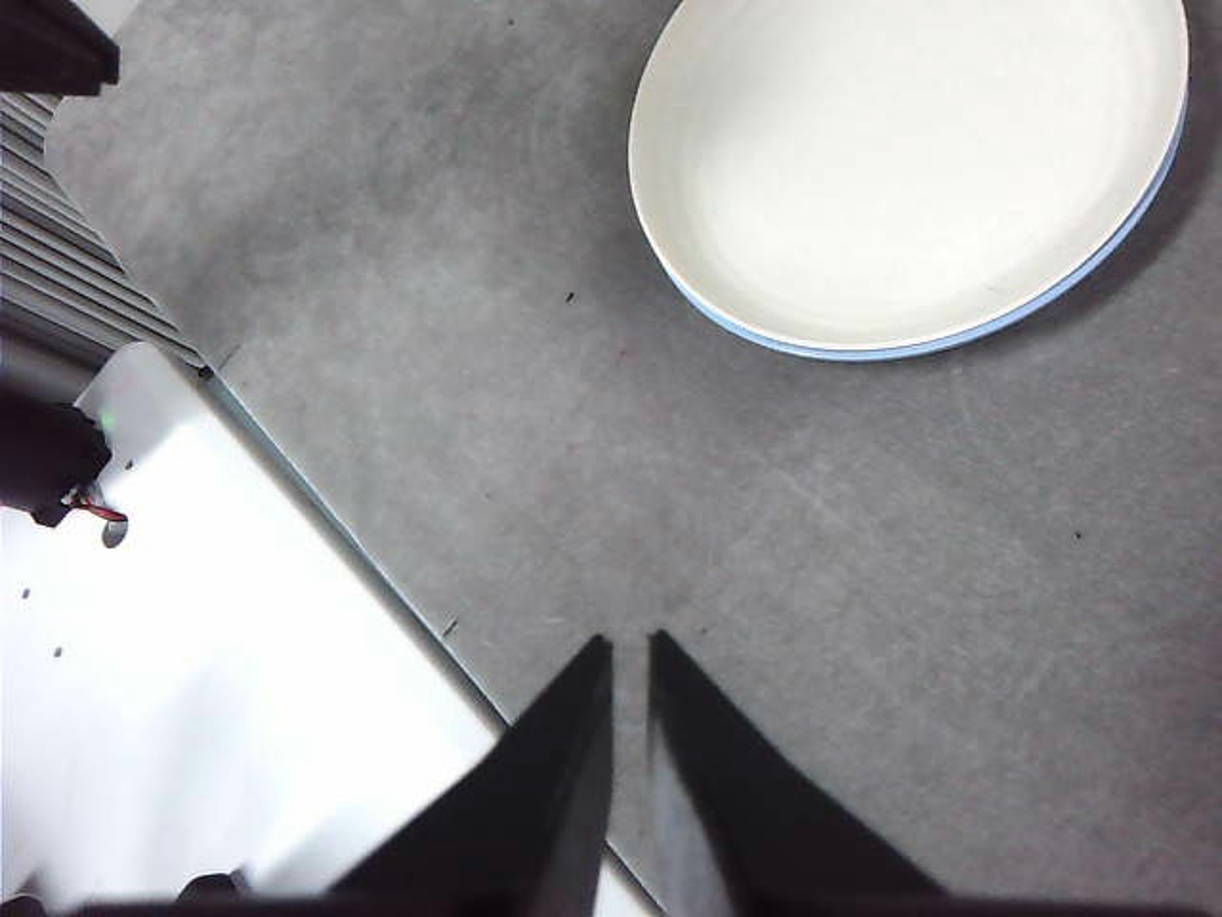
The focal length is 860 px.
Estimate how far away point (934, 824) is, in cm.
27.5
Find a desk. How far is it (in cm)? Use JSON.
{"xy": [480, 383], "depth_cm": 40.0}
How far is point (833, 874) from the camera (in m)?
0.068
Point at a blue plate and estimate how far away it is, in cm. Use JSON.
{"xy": [896, 354], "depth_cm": 30.3}
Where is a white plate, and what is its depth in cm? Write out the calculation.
Location: (917, 161)
Edge pixels: (631, 181), (1161, 181)
Size in the image = 1161 - 631 = 530 px
Real size ≈ 19.2 cm
Depth = focal length * real size / size in the image = 860 * 19.2 / 530 = 31.2 cm
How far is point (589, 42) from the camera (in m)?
0.439
